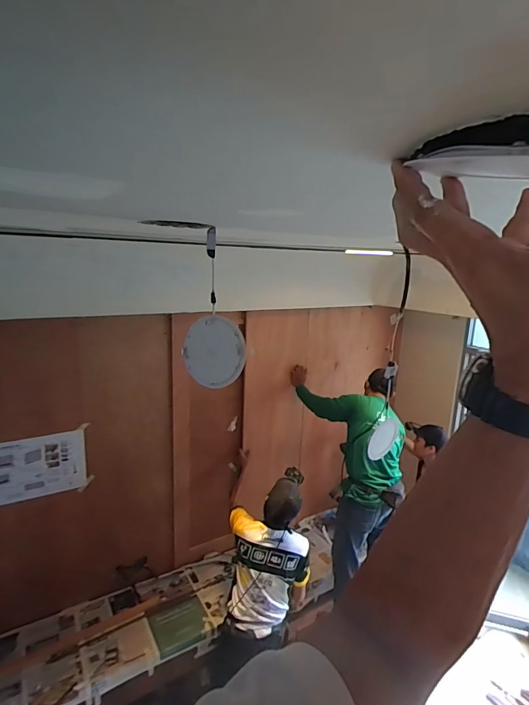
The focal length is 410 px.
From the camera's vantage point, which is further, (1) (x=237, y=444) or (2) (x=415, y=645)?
(1) (x=237, y=444)

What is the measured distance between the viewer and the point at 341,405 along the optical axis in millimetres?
2316

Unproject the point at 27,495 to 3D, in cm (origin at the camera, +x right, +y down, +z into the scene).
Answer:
(-110.4, 66.5, 190.1)

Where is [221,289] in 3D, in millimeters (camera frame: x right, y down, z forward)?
(-205, -301, 1958)

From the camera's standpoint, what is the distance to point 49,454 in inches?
72.29

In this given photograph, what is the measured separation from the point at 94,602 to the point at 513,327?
100.21 inches

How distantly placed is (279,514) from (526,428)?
1806mm

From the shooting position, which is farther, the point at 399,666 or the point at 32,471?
the point at 32,471

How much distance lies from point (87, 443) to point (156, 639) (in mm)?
989

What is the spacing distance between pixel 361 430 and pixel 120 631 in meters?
1.566

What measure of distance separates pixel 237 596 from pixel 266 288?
153.8cm

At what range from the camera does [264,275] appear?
2.170 meters

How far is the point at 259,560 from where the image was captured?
6.319ft

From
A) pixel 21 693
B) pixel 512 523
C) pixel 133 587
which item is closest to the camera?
pixel 512 523

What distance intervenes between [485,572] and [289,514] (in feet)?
5.664

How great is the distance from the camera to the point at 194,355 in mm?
910

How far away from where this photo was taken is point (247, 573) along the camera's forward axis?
1.950m

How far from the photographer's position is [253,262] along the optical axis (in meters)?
2.046

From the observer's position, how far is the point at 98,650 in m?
1.859

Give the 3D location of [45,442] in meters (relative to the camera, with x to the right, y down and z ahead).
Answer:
(-0.976, 0.401, 1.823)

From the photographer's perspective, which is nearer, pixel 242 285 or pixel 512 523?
pixel 512 523

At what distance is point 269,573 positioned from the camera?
1.940 m

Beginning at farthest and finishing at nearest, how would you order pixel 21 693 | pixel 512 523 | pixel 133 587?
pixel 133 587 → pixel 21 693 → pixel 512 523
